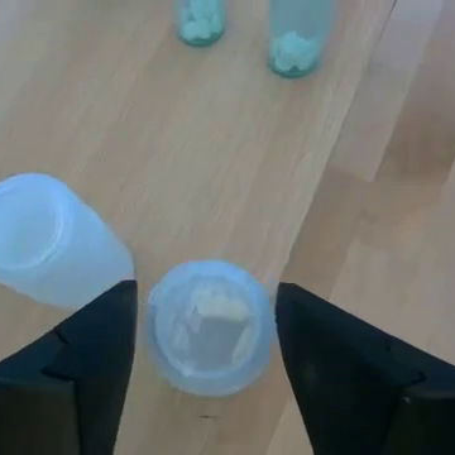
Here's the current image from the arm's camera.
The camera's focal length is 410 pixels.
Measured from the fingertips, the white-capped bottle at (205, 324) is 1.7cm away.
